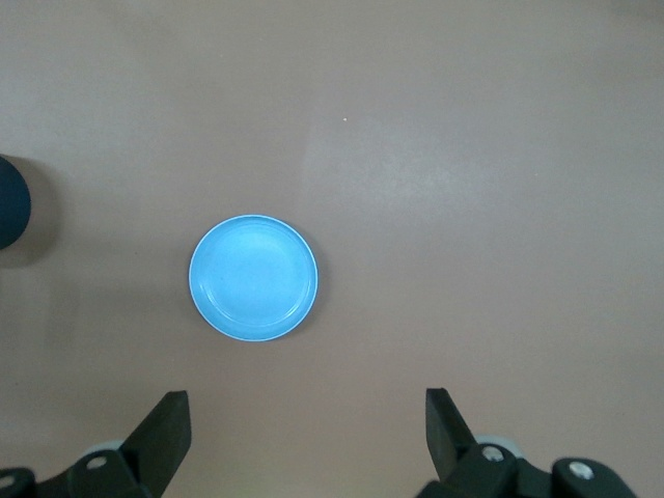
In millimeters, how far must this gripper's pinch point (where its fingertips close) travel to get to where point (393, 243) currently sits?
493

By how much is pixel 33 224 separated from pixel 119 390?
30.0cm

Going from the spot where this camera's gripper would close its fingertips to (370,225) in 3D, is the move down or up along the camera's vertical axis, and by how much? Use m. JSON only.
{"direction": "up", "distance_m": 0.099}

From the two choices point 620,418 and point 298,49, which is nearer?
point 298,49

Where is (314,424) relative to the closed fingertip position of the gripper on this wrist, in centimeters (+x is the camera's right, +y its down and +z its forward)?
(-2.2, 23.2, 50.7)

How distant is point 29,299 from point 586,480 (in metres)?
0.778

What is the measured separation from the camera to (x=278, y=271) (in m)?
0.633

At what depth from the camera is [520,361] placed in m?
0.663

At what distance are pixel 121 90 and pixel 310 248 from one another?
0.377 m

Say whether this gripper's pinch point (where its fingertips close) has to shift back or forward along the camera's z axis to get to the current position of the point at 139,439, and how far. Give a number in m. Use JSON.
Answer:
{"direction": "back", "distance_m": 0.049}

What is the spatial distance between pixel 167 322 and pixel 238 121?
13.33 inches

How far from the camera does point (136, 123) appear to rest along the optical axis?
2.020 ft

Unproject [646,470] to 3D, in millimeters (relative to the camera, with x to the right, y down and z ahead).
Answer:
(536, 378, 686)

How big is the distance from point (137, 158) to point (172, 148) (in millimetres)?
57

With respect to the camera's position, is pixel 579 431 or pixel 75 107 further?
pixel 579 431

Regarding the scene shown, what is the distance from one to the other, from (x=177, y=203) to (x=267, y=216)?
0.464 feet

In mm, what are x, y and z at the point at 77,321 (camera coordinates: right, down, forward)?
(-418, 115, 646)

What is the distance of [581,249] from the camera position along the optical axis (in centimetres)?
64.5

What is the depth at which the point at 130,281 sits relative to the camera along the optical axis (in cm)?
64.1

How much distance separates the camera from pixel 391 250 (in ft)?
2.103

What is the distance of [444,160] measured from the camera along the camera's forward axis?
62.7 centimetres

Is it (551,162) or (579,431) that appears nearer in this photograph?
(551,162)

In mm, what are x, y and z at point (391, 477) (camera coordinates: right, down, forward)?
(98, 389, 682)

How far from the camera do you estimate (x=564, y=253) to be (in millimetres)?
645

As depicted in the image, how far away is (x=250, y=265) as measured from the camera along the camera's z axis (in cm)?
63.1
